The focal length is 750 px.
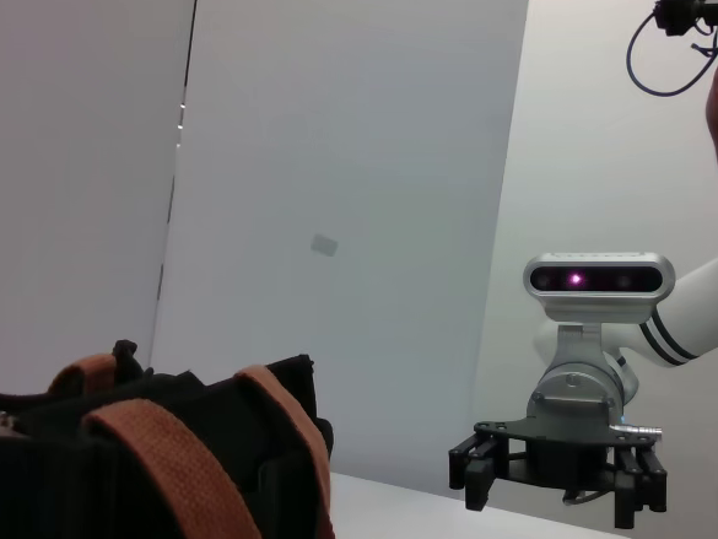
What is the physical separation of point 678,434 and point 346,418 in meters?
2.07

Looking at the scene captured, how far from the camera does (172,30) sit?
2.834 ft

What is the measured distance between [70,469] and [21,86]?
54.8 centimetres

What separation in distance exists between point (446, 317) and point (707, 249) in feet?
5.08

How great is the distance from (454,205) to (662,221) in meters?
1.49

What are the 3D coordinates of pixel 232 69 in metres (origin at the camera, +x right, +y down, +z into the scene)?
(-0.153, -0.242, 0.911)

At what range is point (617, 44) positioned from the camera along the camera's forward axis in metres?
2.11

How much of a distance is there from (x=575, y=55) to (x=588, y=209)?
1.426 ft

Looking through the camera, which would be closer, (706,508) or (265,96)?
(265,96)

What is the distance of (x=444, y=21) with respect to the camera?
873mm

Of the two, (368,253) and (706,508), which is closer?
(368,253)

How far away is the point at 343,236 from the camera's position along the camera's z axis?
0.89 meters

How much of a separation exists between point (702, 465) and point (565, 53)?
4.893 ft

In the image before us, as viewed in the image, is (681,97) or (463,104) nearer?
(463,104)

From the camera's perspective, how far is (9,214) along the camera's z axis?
2.118 feet

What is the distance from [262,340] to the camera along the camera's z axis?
910 millimetres

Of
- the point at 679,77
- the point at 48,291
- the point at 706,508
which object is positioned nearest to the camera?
the point at 48,291

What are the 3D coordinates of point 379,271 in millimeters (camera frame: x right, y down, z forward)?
(25, 3, 885)

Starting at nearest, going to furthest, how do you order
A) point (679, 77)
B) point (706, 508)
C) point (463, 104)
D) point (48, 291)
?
1. point (48, 291)
2. point (463, 104)
3. point (679, 77)
4. point (706, 508)

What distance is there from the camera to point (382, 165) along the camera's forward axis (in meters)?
0.88

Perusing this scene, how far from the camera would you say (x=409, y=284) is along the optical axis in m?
0.88

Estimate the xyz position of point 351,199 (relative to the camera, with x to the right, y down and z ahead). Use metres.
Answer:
(-0.009, -0.083, 0.889)

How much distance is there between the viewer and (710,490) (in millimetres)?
2590
